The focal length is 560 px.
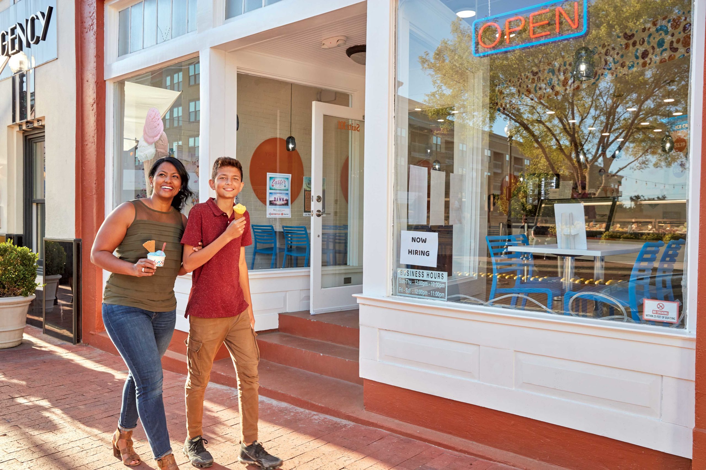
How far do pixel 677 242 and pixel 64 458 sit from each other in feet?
12.1

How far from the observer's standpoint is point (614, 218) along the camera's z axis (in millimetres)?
6227

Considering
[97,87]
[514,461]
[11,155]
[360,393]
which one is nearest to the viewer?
[514,461]

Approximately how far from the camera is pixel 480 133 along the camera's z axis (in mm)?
4895

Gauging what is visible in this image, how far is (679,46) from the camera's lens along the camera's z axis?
310 cm

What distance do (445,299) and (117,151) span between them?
4.66 meters

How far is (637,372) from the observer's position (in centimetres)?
279

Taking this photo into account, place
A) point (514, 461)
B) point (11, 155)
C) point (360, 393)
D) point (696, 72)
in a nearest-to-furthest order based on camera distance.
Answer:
point (696, 72), point (514, 461), point (360, 393), point (11, 155)

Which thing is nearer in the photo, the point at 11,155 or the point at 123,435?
the point at 123,435

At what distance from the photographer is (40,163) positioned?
8312mm

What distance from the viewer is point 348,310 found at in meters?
5.93

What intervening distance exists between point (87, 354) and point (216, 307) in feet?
12.6

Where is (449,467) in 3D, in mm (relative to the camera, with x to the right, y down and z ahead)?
(541, 1305, 3127)

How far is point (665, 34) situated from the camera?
3617 mm

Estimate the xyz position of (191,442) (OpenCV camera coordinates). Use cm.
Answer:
(-92, 118, 317)

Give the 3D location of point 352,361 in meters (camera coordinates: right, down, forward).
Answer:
(0.00, 1.02, 4.46)

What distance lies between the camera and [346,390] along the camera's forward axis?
432 centimetres

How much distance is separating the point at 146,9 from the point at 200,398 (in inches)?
187

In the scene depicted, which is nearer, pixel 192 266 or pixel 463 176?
pixel 192 266

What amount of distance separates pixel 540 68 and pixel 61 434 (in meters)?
4.71

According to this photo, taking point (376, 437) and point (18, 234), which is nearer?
point (376, 437)

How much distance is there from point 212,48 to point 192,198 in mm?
1484

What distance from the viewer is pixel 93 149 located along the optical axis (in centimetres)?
647
